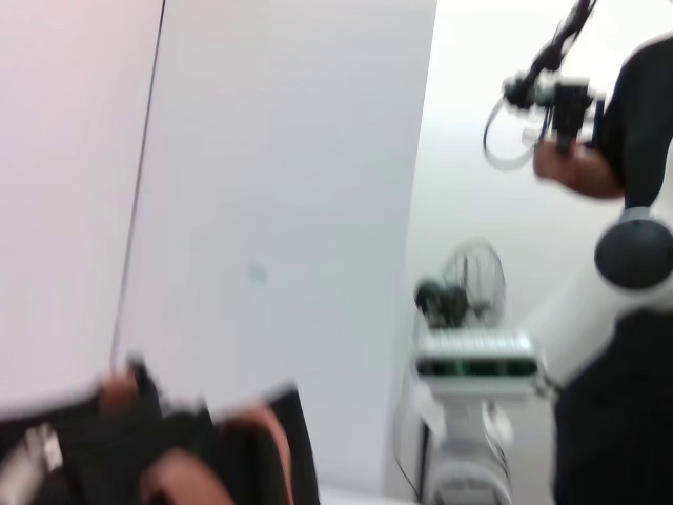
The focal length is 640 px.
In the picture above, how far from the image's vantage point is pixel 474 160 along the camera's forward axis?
2.512 m

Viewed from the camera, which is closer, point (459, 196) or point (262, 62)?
point (262, 62)

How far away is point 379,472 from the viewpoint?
0.885 m

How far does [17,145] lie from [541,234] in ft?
6.970

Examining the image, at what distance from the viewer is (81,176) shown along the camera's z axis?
2.712 feet

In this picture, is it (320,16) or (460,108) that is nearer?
(320,16)

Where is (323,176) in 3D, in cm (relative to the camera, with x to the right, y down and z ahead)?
(-0.9, -11.2, 90.3)

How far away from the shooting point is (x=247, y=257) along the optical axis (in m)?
0.921

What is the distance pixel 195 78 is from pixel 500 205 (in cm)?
179.4

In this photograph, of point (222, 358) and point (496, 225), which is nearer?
point (222, 358)

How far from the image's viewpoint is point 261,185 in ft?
3.016

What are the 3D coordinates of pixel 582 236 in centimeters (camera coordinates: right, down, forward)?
(96.8, -7.4, 247.5)

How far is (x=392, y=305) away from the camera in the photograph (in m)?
0.889

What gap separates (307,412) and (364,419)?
0.261 ft

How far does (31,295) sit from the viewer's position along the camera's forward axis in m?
0.761

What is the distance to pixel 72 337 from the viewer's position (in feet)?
2.761

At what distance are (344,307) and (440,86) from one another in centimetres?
168.3
